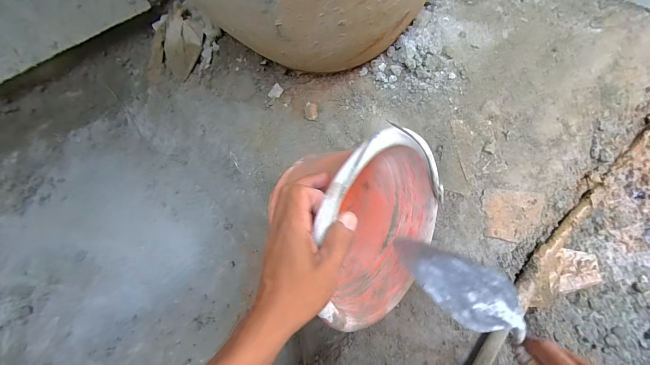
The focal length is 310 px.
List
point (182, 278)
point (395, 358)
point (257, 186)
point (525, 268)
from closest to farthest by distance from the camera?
point (395, 358) → point (525, 268) → point (257, 186) → point (182, 278)

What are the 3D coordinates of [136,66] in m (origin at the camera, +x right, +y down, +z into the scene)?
(-0.519, -0.320, 0.846)

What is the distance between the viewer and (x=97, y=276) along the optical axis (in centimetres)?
74.3

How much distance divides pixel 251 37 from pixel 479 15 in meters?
0.480

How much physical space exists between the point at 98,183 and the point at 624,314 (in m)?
1.186

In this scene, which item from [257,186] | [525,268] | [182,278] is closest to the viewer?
[525,268]

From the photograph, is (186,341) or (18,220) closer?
(186,341)

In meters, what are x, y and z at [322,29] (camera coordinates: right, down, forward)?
(-0.004, -0.225, 0.452)

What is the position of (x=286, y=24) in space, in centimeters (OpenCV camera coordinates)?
(-5.6, -22.6, 44.0)

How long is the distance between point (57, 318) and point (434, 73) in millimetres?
1005

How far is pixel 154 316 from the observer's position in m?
0.697

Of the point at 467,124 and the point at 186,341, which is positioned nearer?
the point at 467,124

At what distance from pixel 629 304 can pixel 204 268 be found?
824 mm

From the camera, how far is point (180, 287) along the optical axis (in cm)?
72.0

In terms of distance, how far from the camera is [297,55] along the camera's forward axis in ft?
1.763

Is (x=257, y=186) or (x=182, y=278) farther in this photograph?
(x=182, y=278)

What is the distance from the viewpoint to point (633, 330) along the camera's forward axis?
1.657ft

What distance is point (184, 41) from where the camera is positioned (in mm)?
759

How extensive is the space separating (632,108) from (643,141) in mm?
74

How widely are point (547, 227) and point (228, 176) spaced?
0.649 meters

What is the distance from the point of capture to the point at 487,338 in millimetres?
452

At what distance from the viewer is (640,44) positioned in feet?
2.087

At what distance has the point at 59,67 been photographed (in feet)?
2.600
